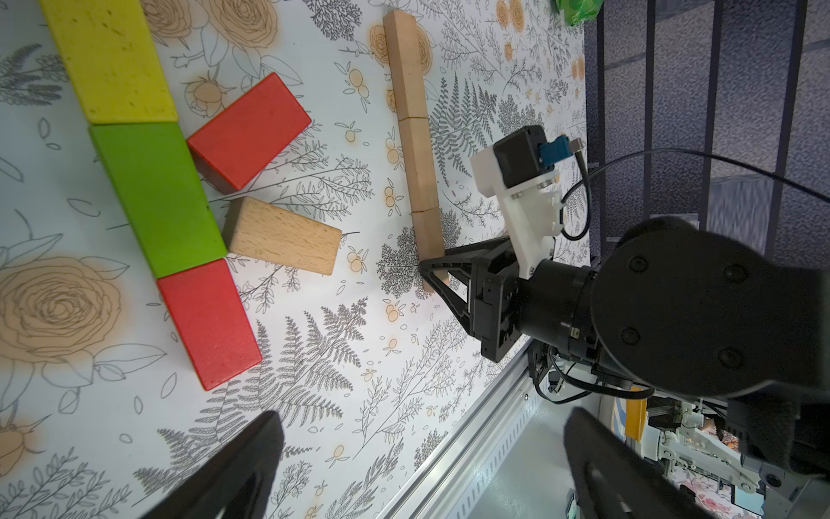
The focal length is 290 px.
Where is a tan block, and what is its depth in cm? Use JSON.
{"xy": [283, 242], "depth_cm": 16.6}
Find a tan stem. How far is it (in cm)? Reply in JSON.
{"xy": [415, 134], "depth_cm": 25.3}
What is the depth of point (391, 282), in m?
0.261
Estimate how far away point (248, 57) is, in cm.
17.3
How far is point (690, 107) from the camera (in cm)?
55.0
